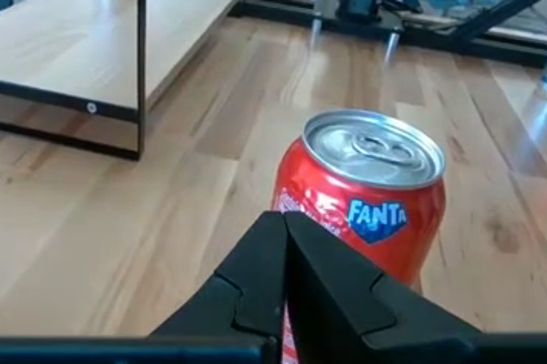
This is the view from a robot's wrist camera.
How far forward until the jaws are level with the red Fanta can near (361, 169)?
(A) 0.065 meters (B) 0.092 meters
A
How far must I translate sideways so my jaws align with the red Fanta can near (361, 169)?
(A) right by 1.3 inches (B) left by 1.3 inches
A
